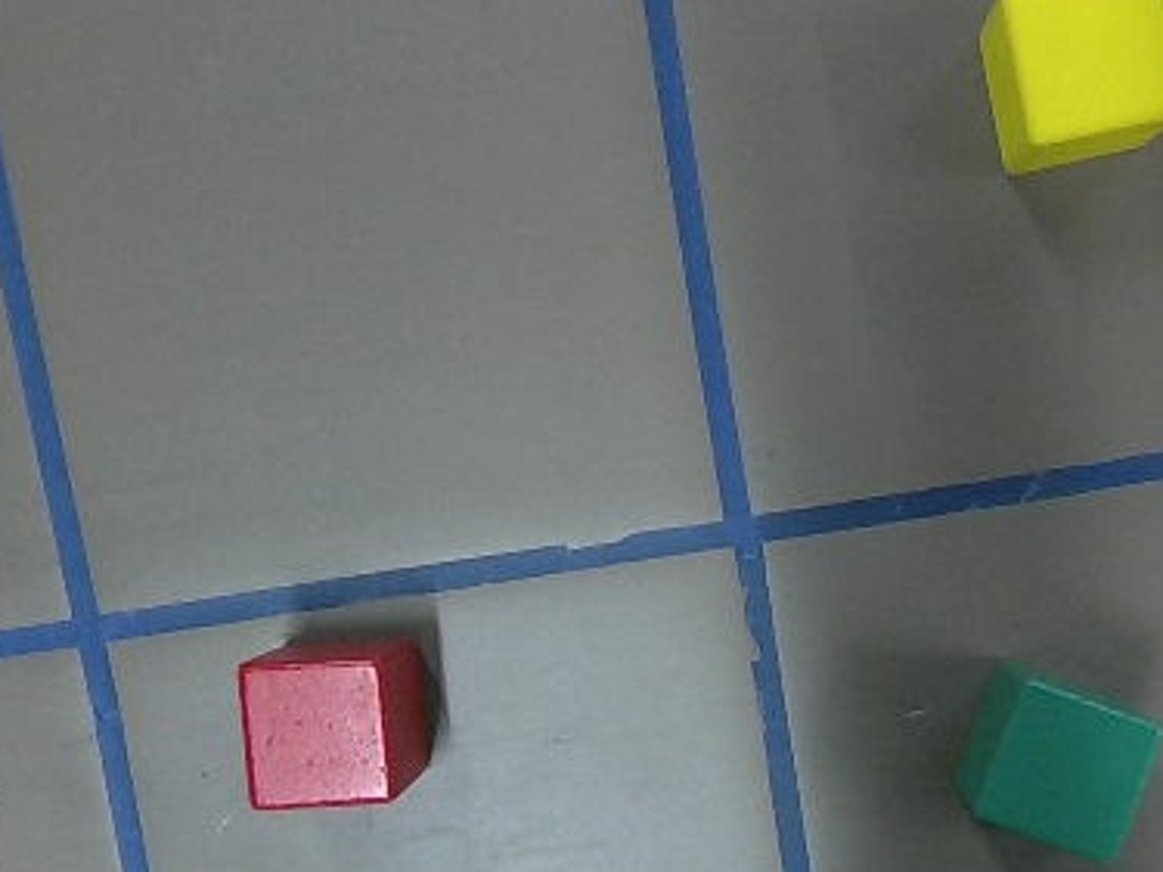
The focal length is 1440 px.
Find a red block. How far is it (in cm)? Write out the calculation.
Location: (336, 712)
Edge pixels: (243, 731), (428, 717)
Size in the image = sqrt((428 - 243)^2 + (731 - 717)^2) = 186 px
Real size ≈ 6.5 cm
Depth = focal length * real size / size in the image = 1440 * 6.5 / 186 = 50.3 cm
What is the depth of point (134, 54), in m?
0.493
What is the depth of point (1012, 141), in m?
0.473
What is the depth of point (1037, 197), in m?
0.495
